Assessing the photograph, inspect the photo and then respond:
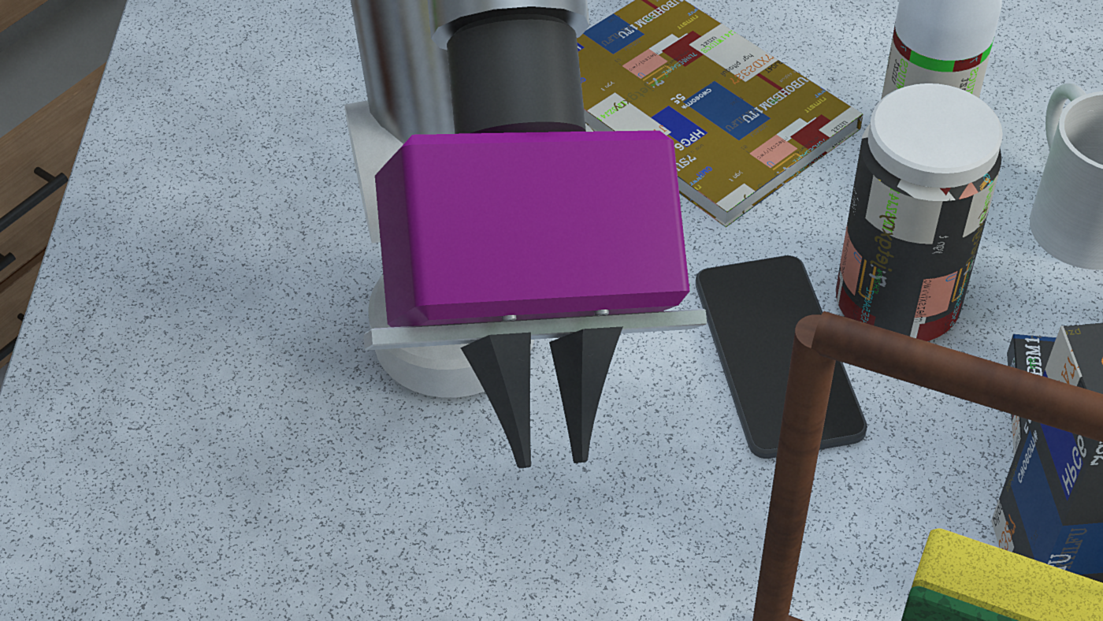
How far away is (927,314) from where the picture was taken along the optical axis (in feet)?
2.944

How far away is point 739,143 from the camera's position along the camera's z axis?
3.345 ft

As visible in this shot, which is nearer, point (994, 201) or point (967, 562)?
point (967, 562)

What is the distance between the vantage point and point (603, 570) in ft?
2.726

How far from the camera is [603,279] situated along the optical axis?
0.530 metres

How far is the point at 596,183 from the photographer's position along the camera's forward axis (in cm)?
53.4

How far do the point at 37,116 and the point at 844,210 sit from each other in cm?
87.2

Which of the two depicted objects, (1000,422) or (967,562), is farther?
(1000,422)

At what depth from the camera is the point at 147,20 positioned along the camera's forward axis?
1.144 metres

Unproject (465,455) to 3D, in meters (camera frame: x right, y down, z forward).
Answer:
(-0.050, 0.084, 0.882)

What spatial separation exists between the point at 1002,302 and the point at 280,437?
448 millimetres

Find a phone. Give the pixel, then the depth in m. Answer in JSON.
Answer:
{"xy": [763, 347], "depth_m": 0.916}

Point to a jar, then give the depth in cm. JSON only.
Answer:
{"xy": [919, 209], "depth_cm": 83.0}

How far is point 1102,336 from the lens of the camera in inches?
27.85

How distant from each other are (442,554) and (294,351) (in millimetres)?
175

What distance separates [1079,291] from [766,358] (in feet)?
0.680

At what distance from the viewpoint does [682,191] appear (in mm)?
1010

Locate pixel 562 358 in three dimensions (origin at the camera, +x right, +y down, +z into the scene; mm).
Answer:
(4, 17, 554)
